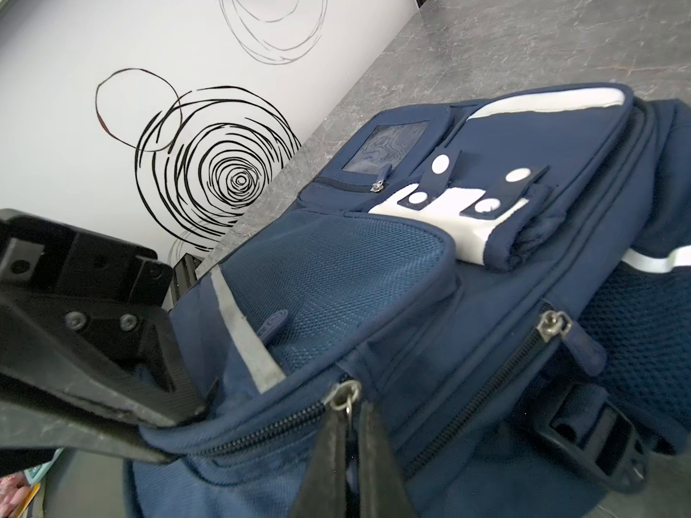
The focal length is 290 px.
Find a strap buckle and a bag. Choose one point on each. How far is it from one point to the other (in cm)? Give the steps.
Strap buckle: at (583, 427), depth: about 12.4 cm
Bag: at (519, 260), depth: about 14.4 cm
Offset across the image: about 6.8 cm
Depth offset = 14.4 - 12.4 = 2.0 cm
Distance = sqrt(offset across the image^2 + depth offset^2) = sqrt(6.8^2 + 2.0^2) = 7.1 cm
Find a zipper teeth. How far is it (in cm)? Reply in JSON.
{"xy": [501, 376], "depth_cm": 12.0}
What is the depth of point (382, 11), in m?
0.617
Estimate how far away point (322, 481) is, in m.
0.062
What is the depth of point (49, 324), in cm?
10.2
